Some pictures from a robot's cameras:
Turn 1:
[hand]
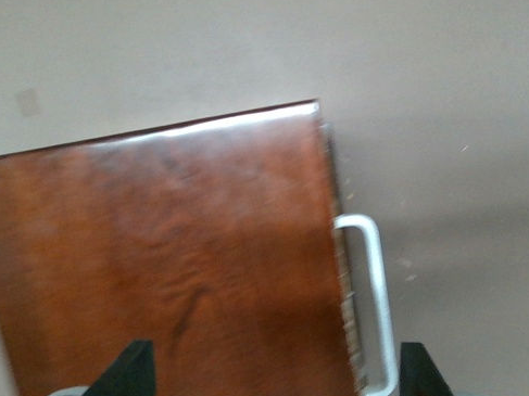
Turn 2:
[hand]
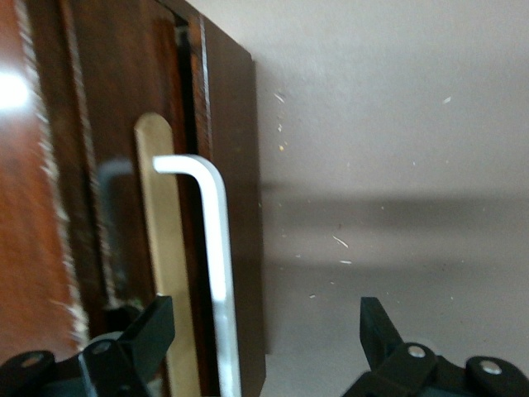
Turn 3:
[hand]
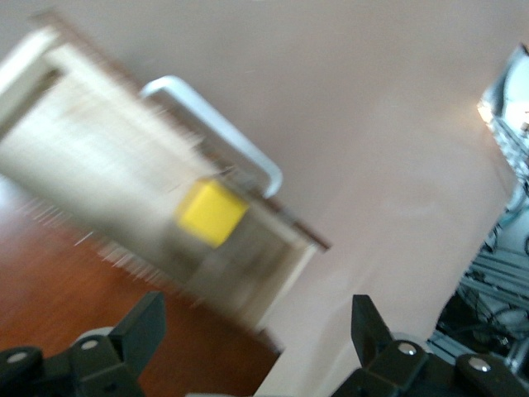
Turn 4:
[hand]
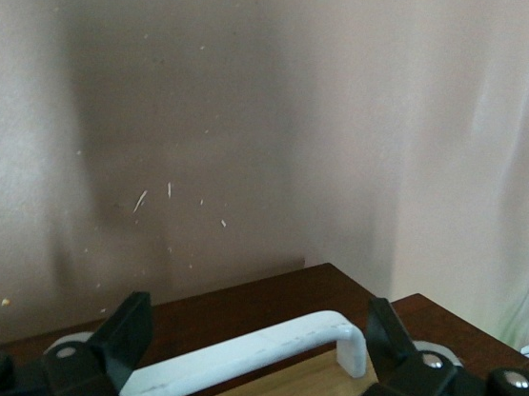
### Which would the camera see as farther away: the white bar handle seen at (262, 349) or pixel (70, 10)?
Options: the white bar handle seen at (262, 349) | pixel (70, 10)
pixel (70, 10)

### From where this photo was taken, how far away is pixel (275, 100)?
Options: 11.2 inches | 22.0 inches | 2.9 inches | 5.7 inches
11.2 inches

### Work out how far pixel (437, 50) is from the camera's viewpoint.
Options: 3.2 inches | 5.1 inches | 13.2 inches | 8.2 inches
13.2 inches

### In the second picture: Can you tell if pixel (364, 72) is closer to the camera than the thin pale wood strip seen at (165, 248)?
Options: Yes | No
No

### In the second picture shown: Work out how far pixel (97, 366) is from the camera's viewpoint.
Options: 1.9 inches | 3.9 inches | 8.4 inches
3.9 inches

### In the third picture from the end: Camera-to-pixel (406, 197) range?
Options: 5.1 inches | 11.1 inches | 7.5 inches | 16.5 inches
11.1 inches

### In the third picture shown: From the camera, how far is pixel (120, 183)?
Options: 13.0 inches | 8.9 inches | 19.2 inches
13.0 inches

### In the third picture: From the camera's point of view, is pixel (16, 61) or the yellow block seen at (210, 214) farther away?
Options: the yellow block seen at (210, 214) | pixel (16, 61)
the yellow block seen at (210, 214)

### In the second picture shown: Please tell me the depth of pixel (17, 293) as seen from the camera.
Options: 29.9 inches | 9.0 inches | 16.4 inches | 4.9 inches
4.9 inches

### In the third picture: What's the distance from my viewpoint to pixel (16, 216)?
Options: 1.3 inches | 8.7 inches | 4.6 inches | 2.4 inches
8.7 inches

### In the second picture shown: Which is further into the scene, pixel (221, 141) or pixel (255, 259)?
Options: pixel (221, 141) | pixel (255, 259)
pixel (255, 259)

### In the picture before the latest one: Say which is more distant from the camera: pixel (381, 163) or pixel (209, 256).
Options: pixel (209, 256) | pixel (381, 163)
pixel (381, 163)

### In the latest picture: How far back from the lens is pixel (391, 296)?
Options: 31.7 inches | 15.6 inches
15.6 inches

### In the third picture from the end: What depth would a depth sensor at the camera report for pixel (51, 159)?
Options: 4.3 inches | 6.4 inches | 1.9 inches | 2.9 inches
4.3 inches

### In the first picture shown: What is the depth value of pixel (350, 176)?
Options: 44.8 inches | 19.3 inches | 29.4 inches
19.3 inches

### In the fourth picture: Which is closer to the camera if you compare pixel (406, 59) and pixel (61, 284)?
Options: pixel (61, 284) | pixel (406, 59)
pixel (61, 284)

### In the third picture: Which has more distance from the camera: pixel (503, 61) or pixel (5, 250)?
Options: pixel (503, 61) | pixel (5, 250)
pixel (503, 61)

